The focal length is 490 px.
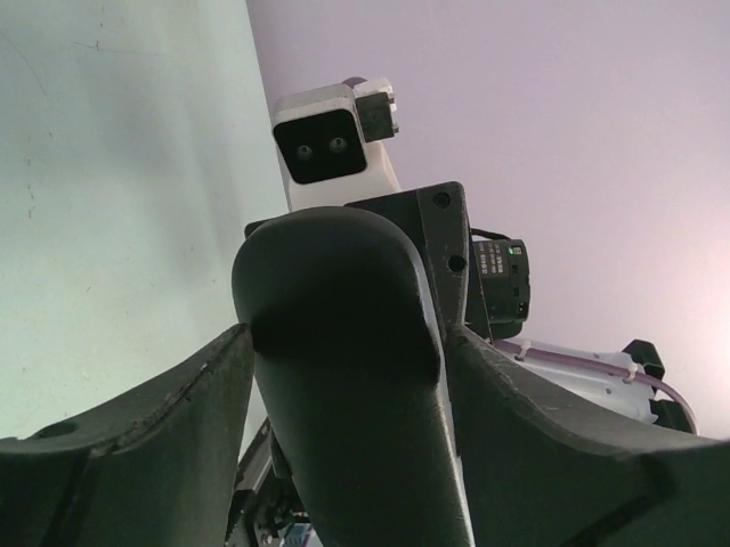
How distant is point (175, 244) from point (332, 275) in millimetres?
341

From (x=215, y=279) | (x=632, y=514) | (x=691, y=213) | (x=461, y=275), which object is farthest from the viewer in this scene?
(x=691, y=213)

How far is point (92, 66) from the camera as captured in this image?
352mm

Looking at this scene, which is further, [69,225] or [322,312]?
[69,225]

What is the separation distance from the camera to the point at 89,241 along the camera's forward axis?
0.327 metres

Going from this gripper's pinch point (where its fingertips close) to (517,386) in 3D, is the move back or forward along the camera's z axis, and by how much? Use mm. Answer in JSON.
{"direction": "back", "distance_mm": 56}

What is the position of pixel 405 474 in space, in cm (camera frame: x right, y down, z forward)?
(1.2, 6.3, 15.3)

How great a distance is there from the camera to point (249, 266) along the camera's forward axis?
135 mm

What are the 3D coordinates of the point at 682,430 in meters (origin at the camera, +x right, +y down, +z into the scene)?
(0.241, 0.119, 0.374)

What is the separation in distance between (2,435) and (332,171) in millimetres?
221

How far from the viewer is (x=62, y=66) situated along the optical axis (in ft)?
1.055

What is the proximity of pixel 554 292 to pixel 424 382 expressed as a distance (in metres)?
0.704

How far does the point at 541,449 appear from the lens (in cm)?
7.4

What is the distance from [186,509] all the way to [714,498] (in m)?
0.081

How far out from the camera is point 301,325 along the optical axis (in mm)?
137

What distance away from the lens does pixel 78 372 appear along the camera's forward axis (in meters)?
0.304

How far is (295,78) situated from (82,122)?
469 millimetres

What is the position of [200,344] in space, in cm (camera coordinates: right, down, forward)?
(-15.4, 6.6, 45.2)

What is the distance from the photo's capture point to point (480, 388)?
10.8 cm

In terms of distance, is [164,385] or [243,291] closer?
[164,385]

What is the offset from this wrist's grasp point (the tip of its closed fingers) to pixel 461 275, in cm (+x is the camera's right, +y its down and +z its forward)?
(4.6, -1.8, 6.1)

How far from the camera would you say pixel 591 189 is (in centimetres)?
73.7

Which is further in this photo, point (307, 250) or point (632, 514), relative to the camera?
point (307, 250)

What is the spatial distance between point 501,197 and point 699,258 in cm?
30.8

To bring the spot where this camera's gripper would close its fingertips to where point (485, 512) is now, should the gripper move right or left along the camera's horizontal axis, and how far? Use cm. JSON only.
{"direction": "right", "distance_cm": 3.1}

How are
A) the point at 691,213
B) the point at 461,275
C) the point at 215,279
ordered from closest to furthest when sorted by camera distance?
the point at 461,275
the point at 215,279
the point at 691,213

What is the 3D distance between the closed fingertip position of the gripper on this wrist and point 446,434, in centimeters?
4.4
